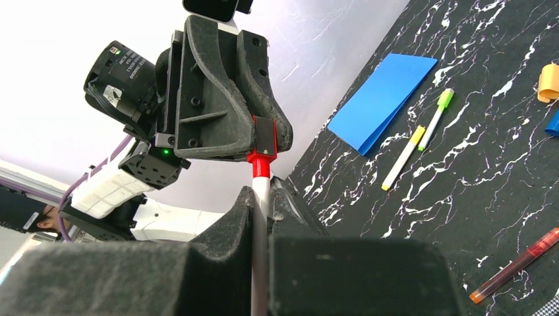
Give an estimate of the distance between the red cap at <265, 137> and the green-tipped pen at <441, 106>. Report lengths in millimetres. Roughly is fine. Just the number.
422
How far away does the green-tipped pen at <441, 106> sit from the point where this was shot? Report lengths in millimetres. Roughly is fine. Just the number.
462
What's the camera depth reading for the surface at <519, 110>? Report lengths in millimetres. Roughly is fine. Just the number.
368
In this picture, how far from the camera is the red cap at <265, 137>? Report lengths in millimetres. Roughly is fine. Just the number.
147
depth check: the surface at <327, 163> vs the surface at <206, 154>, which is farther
surface at <327, 163>
